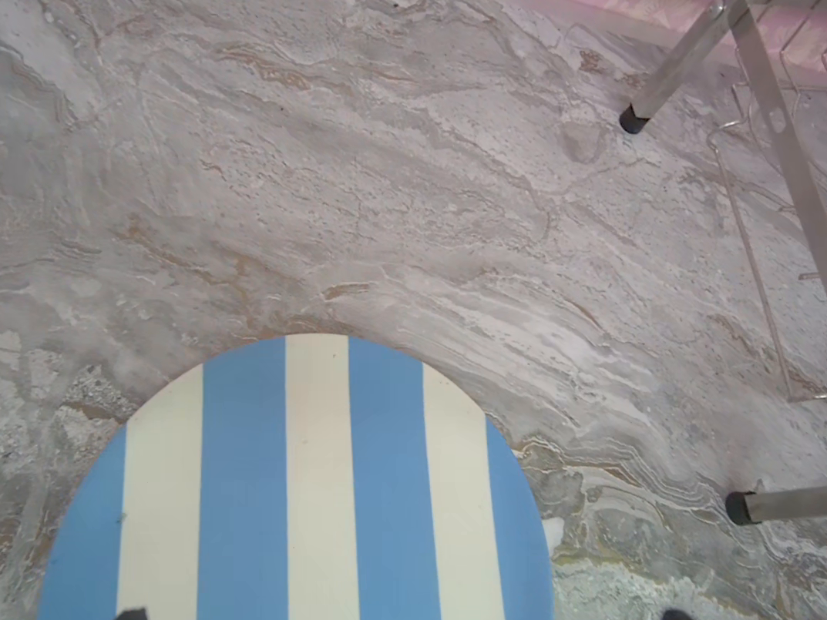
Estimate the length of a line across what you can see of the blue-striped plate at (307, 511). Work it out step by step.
Actual span: about 20.4 cm
Edge pixels: (46, 574), (549, 574)
Span in the image = 549 - 46 = 503 px
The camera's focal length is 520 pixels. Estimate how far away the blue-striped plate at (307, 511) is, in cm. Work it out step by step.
Depth = focal length * actual span / span in the image = 520 * 20.4 / 503 = 21.1 cm
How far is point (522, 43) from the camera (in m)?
0.34
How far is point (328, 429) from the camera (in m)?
0.24
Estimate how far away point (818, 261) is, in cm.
23.5
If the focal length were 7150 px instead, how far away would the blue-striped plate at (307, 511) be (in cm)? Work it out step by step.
Depth = focal length * actual span / span in the image = 7150 * 20.4 / 503 = 290.0 cm
